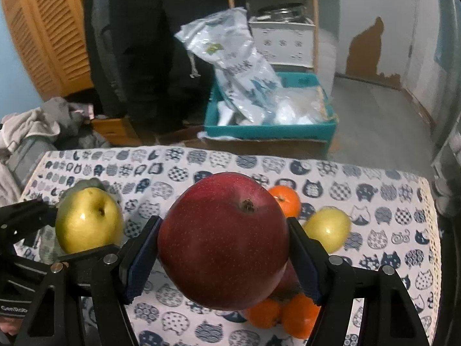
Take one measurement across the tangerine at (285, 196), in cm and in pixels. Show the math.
Actual span: about 5.8 cm
Edges: (277, 185), (299, 216)
Span in pixels = sqrt((299 - 277)^2 + (216 - 185)^2) = 38 px
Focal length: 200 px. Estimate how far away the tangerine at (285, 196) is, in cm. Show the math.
Distance = focal length * actual span / span in pixels = 200 * 5.8 / 38 = 30.5 cm
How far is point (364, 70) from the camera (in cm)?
114.0
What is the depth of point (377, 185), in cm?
28.8
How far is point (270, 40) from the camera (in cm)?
56.2
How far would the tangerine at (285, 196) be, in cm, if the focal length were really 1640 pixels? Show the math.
Distance = focal length * actual span / span in pixels = 1640 * 5.8 / 38 = 250.3 cm
